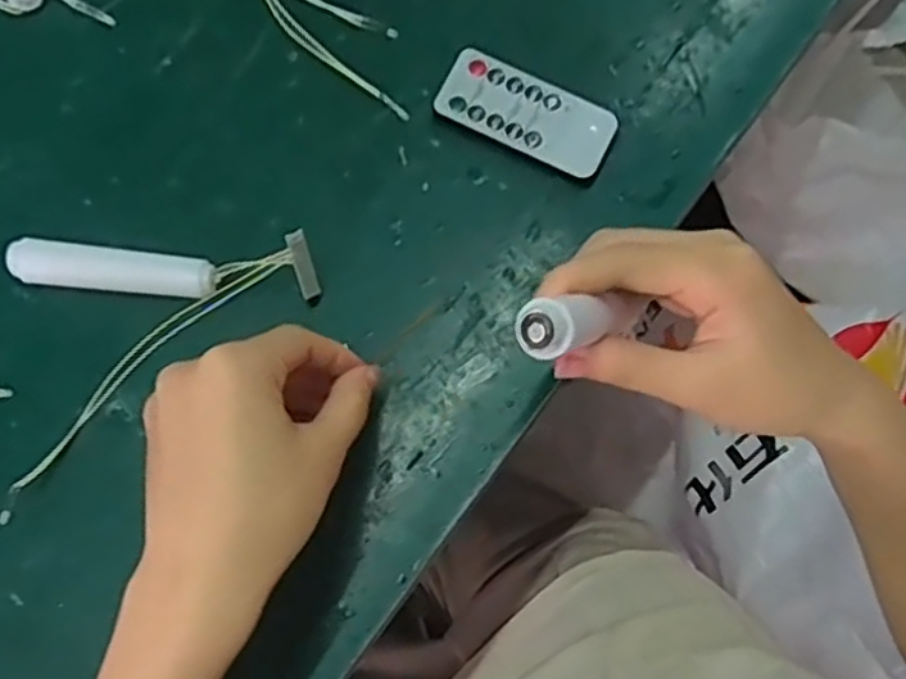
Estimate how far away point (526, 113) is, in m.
0.391
